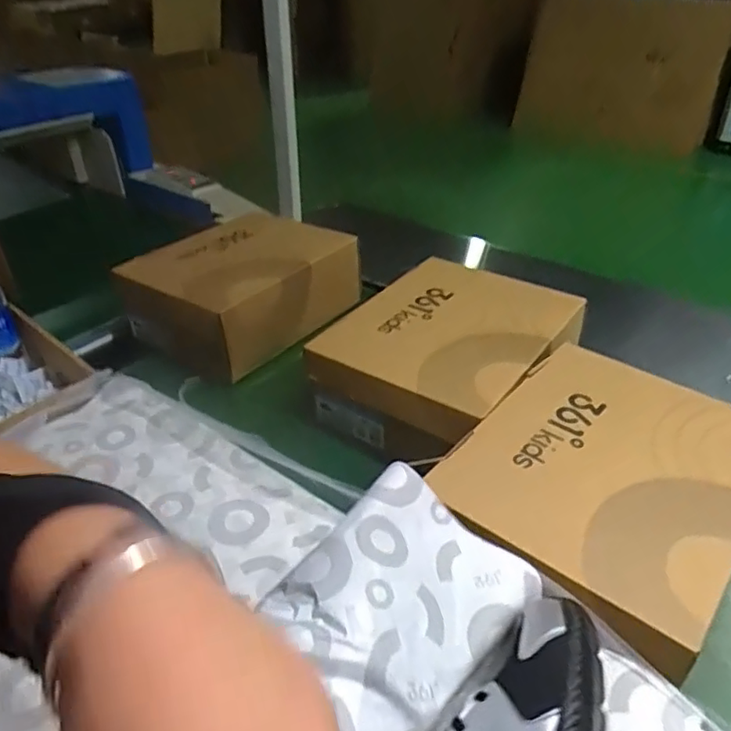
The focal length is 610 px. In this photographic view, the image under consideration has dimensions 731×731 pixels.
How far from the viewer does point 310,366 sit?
28.18 inches

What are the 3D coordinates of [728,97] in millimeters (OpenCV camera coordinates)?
(1374, -1016, 2313)

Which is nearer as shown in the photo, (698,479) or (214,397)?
(698,479)

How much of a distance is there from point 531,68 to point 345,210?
174.4cm

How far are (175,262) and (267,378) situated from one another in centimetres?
19.7

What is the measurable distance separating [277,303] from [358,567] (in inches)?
20.75

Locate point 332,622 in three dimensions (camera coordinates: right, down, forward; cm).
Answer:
(-1.8, 14.1, 33.5)

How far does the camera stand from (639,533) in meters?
0.49

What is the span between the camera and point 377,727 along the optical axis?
1.027 feet

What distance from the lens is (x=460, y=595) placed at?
38.1 cm

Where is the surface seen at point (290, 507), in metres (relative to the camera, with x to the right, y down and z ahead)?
(-0.062, 0.119, 0.510)

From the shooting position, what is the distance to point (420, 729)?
32.0 cm

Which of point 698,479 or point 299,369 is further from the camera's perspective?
point 299,369

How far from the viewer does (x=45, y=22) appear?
5.739ft

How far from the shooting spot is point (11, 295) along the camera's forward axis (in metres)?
0.67

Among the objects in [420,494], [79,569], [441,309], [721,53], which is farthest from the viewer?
[721,53]

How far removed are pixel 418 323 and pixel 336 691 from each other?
49.2 cm

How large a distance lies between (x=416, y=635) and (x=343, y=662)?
0.05 meters

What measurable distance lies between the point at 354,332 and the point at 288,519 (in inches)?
11.37

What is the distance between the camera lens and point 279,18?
2.635 ft

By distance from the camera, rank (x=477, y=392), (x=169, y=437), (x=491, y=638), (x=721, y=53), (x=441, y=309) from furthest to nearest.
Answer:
(x=721, y=53) > (x=441, y=309) > (x=477, y=392) > (x=169, y=437) > (x=491, y=638)

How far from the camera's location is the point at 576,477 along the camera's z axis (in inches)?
21.30

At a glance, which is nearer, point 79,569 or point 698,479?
point 79,569
